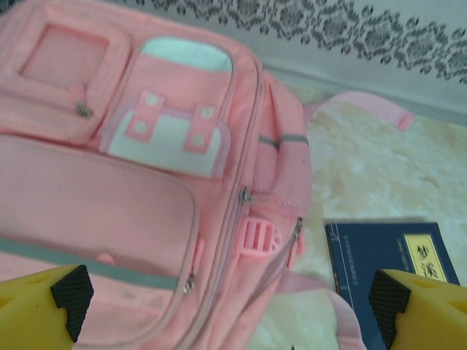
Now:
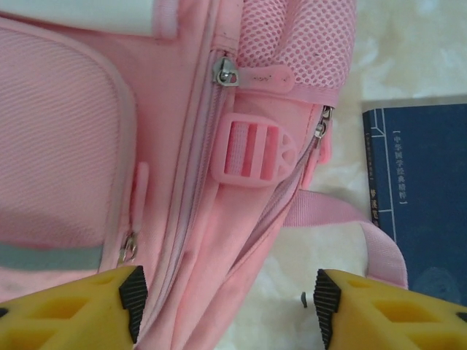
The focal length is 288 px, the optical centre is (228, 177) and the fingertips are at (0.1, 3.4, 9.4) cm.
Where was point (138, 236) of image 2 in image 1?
[195, 277]
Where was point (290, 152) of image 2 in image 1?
[279, 239]
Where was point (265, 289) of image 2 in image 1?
[265, 340]
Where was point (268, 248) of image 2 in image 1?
[266, 306]
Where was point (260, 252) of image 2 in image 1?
[261, 304]
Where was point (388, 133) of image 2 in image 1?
[341, 238]
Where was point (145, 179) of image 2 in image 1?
[202, 247]
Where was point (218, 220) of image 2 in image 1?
[238, 276]
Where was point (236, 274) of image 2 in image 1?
[247, 316]
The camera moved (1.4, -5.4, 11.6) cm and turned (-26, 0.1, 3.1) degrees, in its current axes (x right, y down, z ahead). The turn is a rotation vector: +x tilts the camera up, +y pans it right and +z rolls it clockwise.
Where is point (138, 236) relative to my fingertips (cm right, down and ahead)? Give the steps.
Match in image 1: (195, 277)
Lens distortion: small
With the camera's turn undone = (195, 277) rotated by (26, -0.1, -3.1) degrees = (198, 144)
Disparity in y = 144 − 236 = -92 px
Pixels from centre = 144 − 177 = -33 px
Depth = (focal length × move down − pixels from centre × move ahead) ÷ disparity = (288 × (-5.4) − (-33) × 11.6) ÷ (-92) = (-1555.2 − (-382.8)) ÷ (-92) = -1172.4 ÷ (-92) = 12.7 cm
Right of the camera = (x − centre x) × depth ÷ focal length = (138 − 228) × 12.7 ÷ 288 = -4.0 cm
Down from the camera = (y − centre y) × depth ÷ focal length = (236 − 177) × 12.7 ÷ 288 = 2.6 cm
Offset = (right, down, depth) − fingertips = (-4.0, 2.6, 12.7) − (0.1, 3.4, 9.4) = (-4.1, -0.8, 3.3) cm
Between the fingers? no
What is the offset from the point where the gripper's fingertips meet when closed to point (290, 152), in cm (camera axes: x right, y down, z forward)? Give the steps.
Match in image 1: (279, 239)
Lens distortion: small
With the camera's turn undone = (279, 239) rotated by (26, -0.1, -3.1) degrees = (279, 103)
Disparity in y = 103 − 152 = -49 px
Pixels from centre = 103 − 177 = -74 px
Depth = (focal length × move down − pixels from centre × move ahead) ÷ disparity = (288 × (-5.4) − (-74) × 11.6) ÷ (-49) = (-1555.2 − (-858.4)) ÷ (-49) = -696.8 ÷ (-49) = 14.2 cm
Right of the camera = (x − centre x) × depth ÷ focal length = (290 − 228) × 14.2 ÷ 288 = 3.1 cm
Down from the camera = (y − centre y) × depth ÷ focal length = (152 − 177) × 14.2 ÷ 288 = -1.2 cm
Offset = (right, down, depth) − fingertips = (3.1, -1.2, 14.2) − (0.1, 3.4, 9.4) = (3.0, -4.6, 4.8) cm
Between the fingers? no
